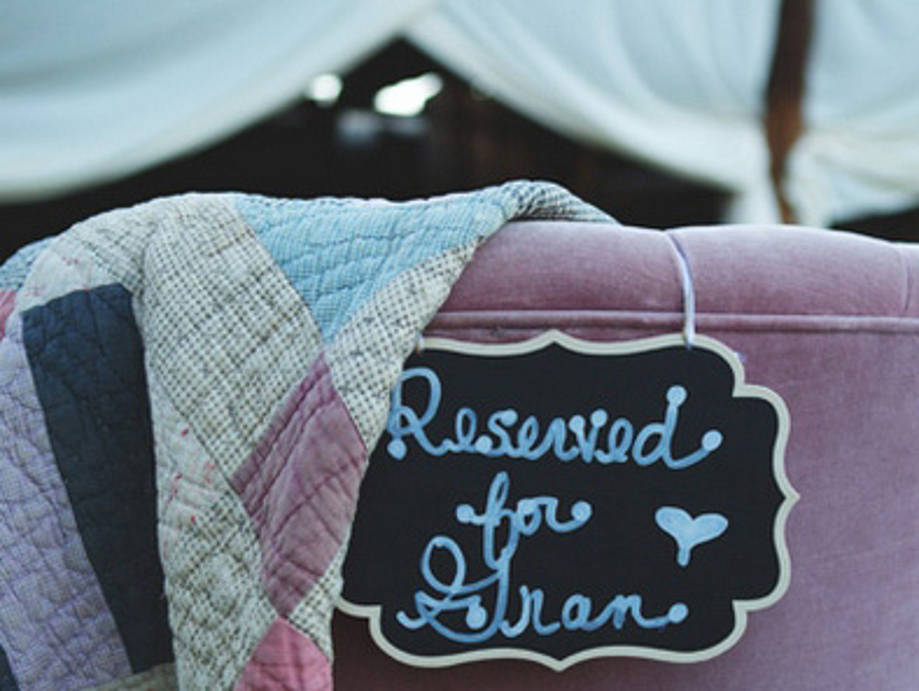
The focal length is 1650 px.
* **true width of the chalkboard sign near (572, 505):** 0.248 m
